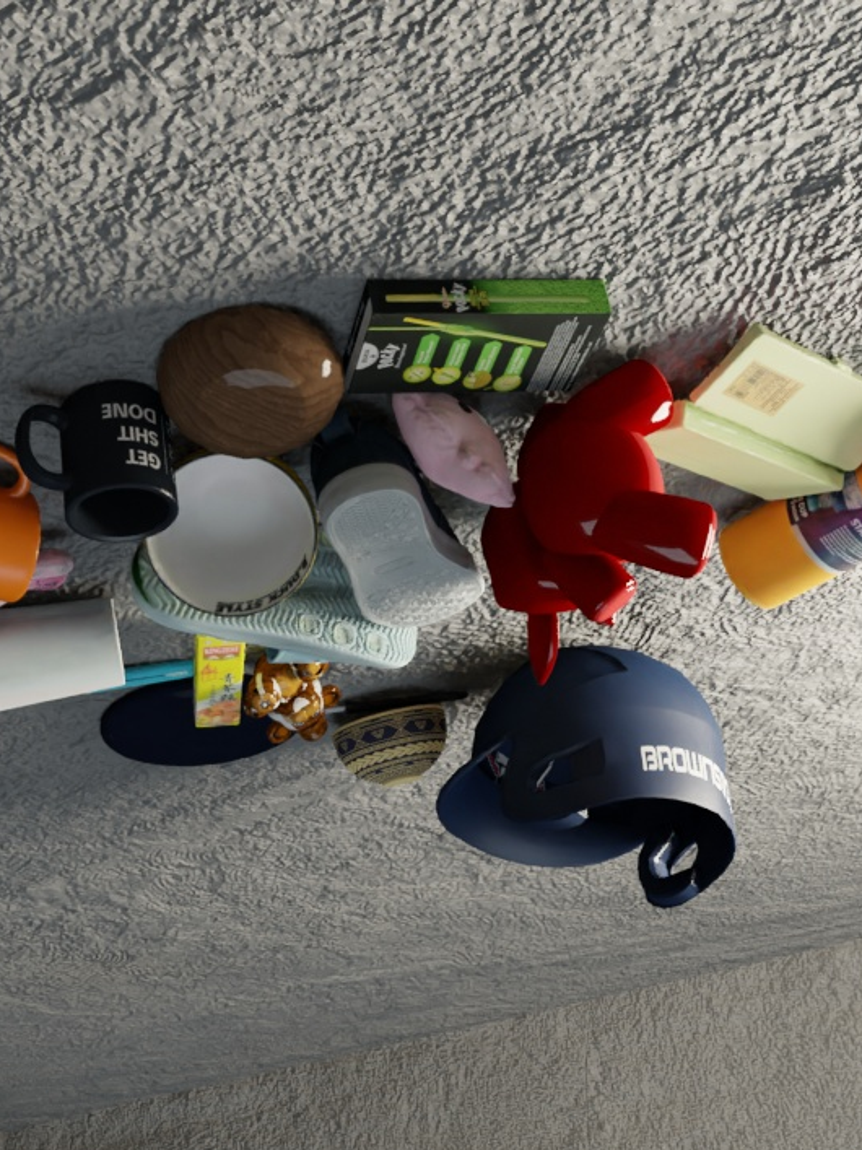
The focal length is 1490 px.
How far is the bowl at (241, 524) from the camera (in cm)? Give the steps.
Opposite edges: (142, 544), (317, 544)
Actual span across the line of sight ≈ 12.0 cm
Span in pixels = 317 - 142 = 175 px
Distance = focal length · actual span / span in pixels = 1490 · 12.0 / 175 = 102.2 cm
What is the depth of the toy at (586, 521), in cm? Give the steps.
Opposite edges: (503, 608), (704, 502)
Actual span across the line of sight ≈ 15.4 cm
Span in pixels = √((704 - 503)² + (608 - 502)²) = 227 px
Distance = focal length · actual span / span in pixels = 1490 · 15.4 / 227 = 101.1 cm
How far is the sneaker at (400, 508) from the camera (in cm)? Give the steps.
Opposite edges: (337, 412), (457, 616)
Actual span across the line of sight ≈ 16.6 cm
Span in pixels = √((457 - 337)² + (616 - 412)²) = 237 px
Distance = focal length · actual span / span in pixels = 1490 · 16.6 / 237 = 104.4 cm
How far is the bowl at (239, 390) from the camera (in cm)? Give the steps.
Opposite edges: (156, 380), (344, 380)
Actual span across the line of sight ≈ 11.6 cm
Span in pixels = 344 - 156 = 188 px
Distance = focal length · actual span / span in pixels = 1490 · 11.6 / 188 = 91.9 cm
